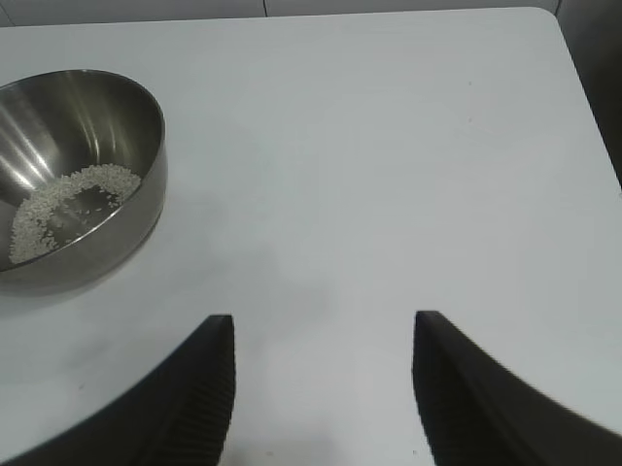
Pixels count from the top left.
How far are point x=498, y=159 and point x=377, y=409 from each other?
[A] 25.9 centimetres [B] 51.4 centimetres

A

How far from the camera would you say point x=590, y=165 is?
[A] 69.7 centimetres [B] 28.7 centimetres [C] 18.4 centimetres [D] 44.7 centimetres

D

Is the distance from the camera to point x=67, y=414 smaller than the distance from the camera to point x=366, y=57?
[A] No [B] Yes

B

